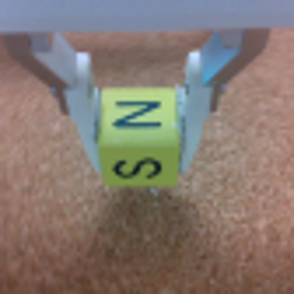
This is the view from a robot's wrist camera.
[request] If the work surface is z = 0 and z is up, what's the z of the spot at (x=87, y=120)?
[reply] 6 cm.
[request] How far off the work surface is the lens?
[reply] 18 cm.
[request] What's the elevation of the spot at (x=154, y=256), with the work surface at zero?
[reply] 0 cm.
